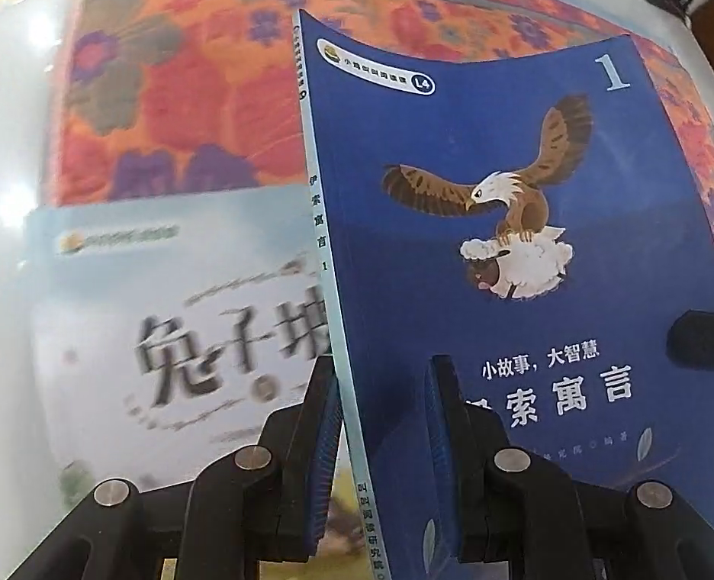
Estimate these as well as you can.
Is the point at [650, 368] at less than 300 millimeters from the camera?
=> yes
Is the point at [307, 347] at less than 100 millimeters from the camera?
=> no
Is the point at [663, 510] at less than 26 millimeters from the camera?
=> no
